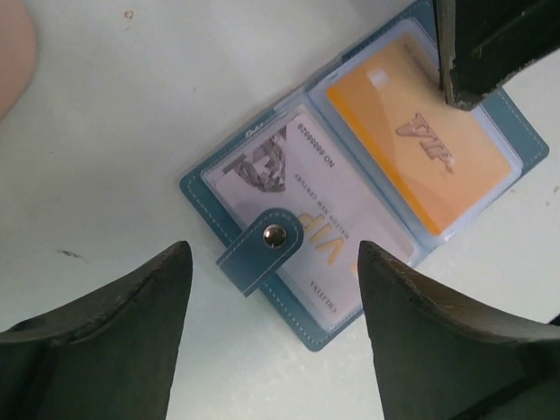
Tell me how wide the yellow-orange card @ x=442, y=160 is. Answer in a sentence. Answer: I'd estimate 4.5 cm.
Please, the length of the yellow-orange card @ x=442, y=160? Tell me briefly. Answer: Looks like 8.6 cm.
